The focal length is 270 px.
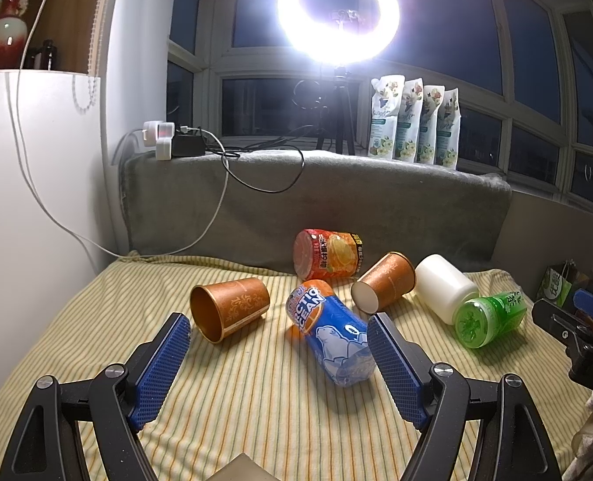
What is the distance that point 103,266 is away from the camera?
18.40 inches

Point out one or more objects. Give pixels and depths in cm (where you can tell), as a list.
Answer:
- orange paper cup (229, 308): 28.6 cm
- grey padded ledge (328, 198): 47.2 cm
- ring light (339, 10)
- green cup (490, 318): 26.1 cm
- red-orange cup (326, 255): 40.9 cm
- white cup (446, 288): 33.0 cm

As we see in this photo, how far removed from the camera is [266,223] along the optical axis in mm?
481

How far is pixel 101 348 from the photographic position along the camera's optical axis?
25.1 cm

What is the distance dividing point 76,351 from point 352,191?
0.50 meters

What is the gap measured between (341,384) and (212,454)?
0.14 metres

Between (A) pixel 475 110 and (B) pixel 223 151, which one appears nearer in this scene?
(B) pixel 223 151

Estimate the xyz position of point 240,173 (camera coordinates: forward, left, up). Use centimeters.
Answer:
(45.2, 9.7, 11.8)

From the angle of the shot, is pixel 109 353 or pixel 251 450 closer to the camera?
pixel 251 450

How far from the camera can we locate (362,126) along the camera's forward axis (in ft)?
3.77

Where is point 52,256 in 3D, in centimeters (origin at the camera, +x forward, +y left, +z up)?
(31.6, 41.0, -2.5)

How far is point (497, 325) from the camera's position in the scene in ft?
0.85

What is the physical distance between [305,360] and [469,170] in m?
1.41

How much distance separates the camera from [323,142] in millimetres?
538

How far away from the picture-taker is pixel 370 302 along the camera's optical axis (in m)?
0.35

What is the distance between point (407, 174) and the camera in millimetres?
459

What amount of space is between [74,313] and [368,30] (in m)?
0.78

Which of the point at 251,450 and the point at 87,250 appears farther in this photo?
the point at 87,250
